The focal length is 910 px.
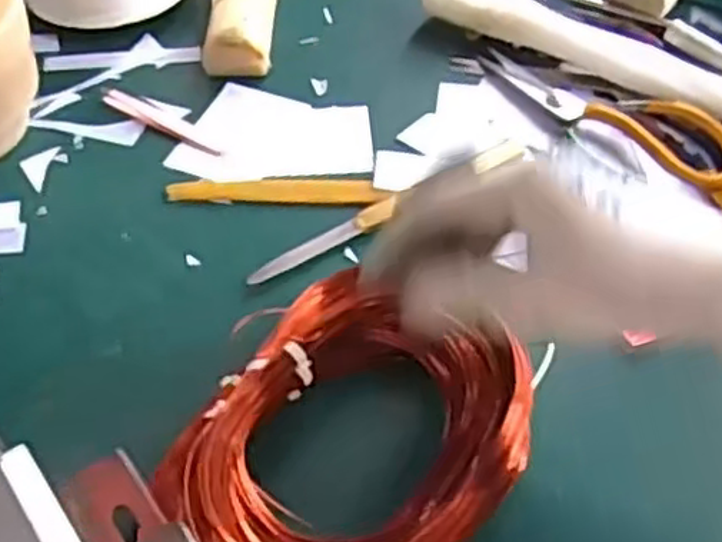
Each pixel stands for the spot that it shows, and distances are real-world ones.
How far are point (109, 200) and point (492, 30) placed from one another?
276 mm

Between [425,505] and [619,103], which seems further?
[619,103]

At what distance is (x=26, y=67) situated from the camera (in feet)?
1.731

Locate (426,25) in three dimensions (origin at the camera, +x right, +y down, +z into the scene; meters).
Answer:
(0.047, -0.174, 0.632)

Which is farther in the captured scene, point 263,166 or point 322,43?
point 322,43

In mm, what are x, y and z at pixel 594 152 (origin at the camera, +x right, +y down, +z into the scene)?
(144, -73, 547)

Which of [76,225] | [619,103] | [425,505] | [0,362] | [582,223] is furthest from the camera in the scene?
[619,103]

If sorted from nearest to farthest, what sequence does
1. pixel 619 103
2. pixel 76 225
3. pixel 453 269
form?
pixel 453 269
pixel 76 225
pixel 619 103

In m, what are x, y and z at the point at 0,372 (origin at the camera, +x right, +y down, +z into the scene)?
(-0.171, 0.047, 0.453)

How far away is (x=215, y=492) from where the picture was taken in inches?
14.42

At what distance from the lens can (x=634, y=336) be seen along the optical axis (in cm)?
45.7

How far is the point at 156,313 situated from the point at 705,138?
0.334 metres

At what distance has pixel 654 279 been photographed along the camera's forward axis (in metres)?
0.298

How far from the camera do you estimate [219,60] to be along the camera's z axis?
0.584 metres

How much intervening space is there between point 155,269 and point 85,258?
3.9 centimetres

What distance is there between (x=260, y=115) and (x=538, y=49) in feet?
0.633

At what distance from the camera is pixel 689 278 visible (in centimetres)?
29.6

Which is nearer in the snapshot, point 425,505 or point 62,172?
point 425,505

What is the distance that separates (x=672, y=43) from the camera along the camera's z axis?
1.916ft

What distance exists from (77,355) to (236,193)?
123mm

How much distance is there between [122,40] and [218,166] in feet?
0.485

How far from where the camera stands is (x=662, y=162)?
529 millimetres

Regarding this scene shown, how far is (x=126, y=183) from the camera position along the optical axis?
1.751 ft
